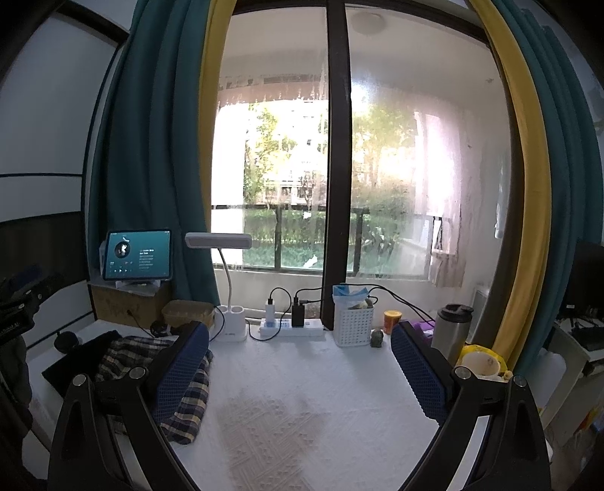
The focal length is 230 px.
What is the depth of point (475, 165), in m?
0.62
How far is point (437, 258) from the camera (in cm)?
71.6
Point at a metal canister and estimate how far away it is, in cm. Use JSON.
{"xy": [452, 328], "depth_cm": 40.6}
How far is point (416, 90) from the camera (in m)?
0.58
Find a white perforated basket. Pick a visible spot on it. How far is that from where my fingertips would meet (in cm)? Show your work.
Where the fingertips would meet: at (302, 321), depth ≈ 12.9 cm
White perforated basket: at (351, 324), depth ≈ 59.6 cm
Ahead = object depth - fingertip depth = 59.6 - 12.9 = 46.7 cm
Right of the fingertips ≈ 13.6 cm
Down from the fingertips ≈ 14.3 cm
Straight-line distance = √(ahead² + right² + down²) = √(46.7² + 13.6² + 14.3²) = 50.7 cm
